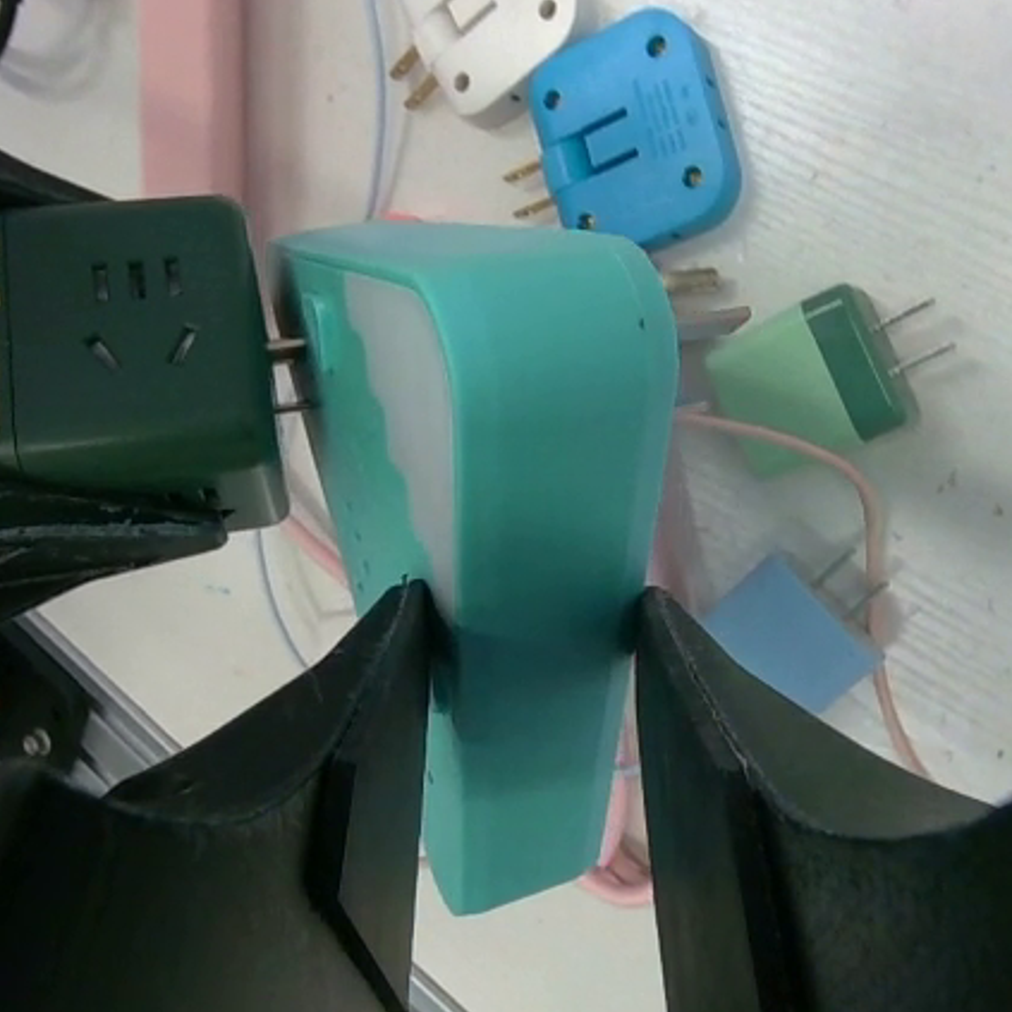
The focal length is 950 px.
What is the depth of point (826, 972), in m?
0.058
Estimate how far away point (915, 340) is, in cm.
25.9
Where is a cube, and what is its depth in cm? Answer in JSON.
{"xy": [99, 355], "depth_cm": 16.5}
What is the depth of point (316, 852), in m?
0.072
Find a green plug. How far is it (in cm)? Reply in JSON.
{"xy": [814, 376], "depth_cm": 24.7}
